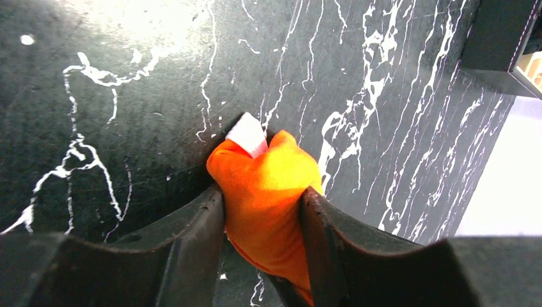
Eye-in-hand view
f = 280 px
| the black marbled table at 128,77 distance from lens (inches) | 4.1 |
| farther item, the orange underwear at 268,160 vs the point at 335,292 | orange underwear at 268,160 |
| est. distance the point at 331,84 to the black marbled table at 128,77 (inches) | 4.8 |
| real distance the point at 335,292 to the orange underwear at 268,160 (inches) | 2.7 |
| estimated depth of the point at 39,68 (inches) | 3.5 |
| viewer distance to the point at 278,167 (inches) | 5.1 |
